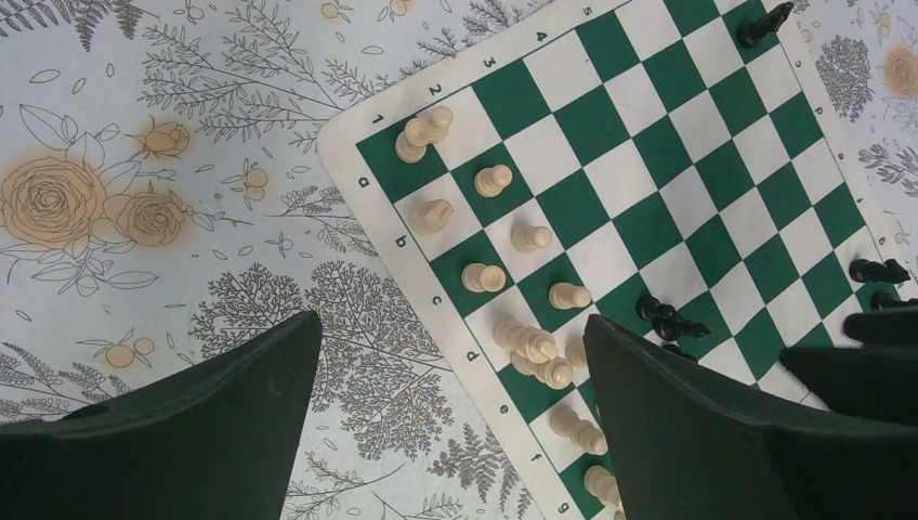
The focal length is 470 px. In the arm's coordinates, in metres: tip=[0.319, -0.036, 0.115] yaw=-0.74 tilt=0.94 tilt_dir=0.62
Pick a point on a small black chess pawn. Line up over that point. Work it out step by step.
Small black chess pawn: pixel (753, 31)
Going straight down, the gripper lands at: (403, 308)
Error right in the image ≈ 0.229 m
Error up in the image ≈ 0.179 m
Image right, in the arm's axes = (cos(yaw), sin(yaw)) = (cos(-0.74), sin(-0.74)) = (0.738, -0.674)
Image up, in the arm's axes = (-sin(yaw), cos(yaw)) = (0.674, 0.738)
Move = error right · image right + error up · image up = 0.229 · (0.738, -0.674) + 0.179 · (0.674, 0.738) = (0.290, -0.022) m
Goal = tip + move = (0.319, -0.036) + (0.290, -0.022) = (0.609, -0.058) m
Length of the move = √(0.290² + (-0.022)²) = 0.291 m
Lined up to begin with (within 0.02 m)? 0.291 ≥ 0.02, so no
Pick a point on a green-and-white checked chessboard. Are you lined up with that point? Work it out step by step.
Green-and-white checked chessboard: pixel (660, 130)
Going straight down, the gripper lands at: (403, 308)
Error right in the image ≈ 0.163 m
Error up in the image ≈ 0.111 m
Image right, in the arm's axes = (cos(yaw), sin(yaw)) = (cos(-0.74), sin(-0.74)) = (0.738, -0.674)
Image up, in the arm's axes = (-sin(yaw), cos(yaw)) = (0.674, 0.738)
Move = error right · image right + error up · image up = 0.163 · (0.738, -0.674) + 0.111 · (0.674, 0.738) = (0.195, -0.028) m
Goal = tip + move = (0.319, -0.036) + (0.195, -0.028) = (0.514, -0.064) m
Length of the move = √(0.195² + (-0.028)²) = 0.197 m
Lined up (within 0.02 m)? 0.197 ≥ 0.02, so no
